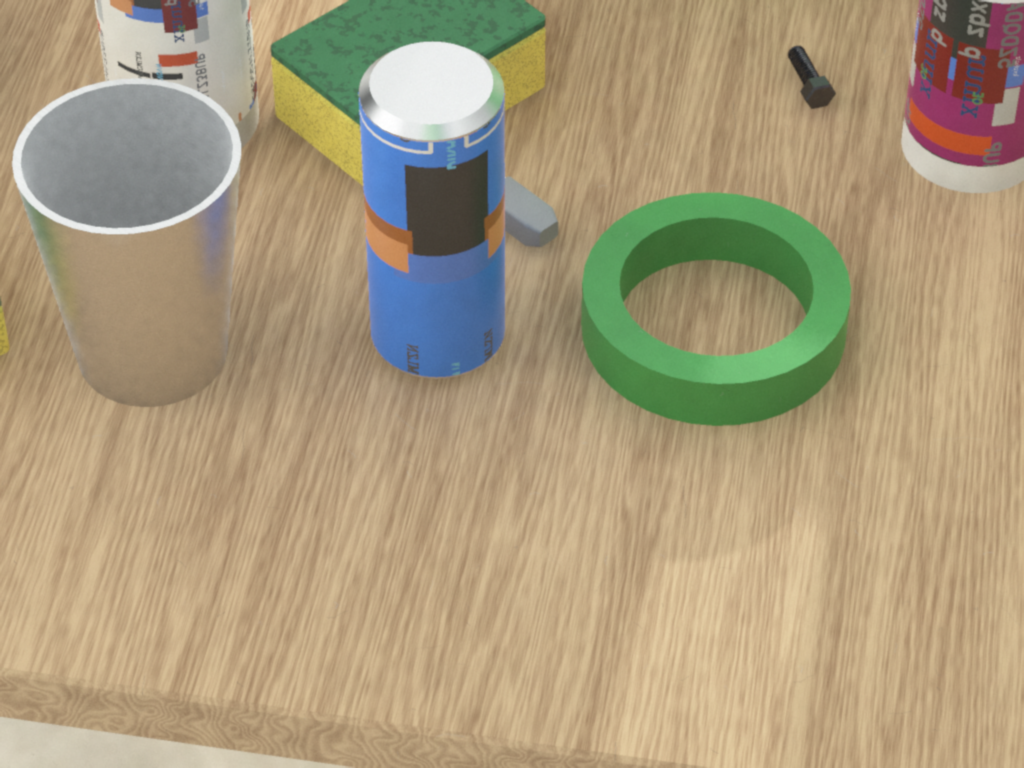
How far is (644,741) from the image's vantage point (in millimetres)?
1048

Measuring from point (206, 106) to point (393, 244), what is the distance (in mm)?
87

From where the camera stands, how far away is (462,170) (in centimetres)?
108.2

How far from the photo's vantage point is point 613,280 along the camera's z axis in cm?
116.8

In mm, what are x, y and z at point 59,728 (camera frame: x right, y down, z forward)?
(-306, 233, 2017)

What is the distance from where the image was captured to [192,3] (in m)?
1.184

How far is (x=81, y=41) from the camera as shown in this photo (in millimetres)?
1301

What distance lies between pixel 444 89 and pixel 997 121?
255mm

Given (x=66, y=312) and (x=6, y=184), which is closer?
(x=66, y=312)

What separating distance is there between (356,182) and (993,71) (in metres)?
0.265

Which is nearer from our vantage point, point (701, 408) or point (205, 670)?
point (205, 670)

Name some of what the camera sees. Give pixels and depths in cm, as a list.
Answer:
- can [434,207]: 109.2 cm

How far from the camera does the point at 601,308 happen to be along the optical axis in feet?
3.798

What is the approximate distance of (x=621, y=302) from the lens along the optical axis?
1160 mm

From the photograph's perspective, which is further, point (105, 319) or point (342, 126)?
point (342, 126)

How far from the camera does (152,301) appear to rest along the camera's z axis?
1.102 m

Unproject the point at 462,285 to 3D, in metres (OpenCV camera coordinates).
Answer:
(-0.019, -0.037, 1.125)

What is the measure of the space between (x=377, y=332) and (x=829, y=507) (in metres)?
0.188
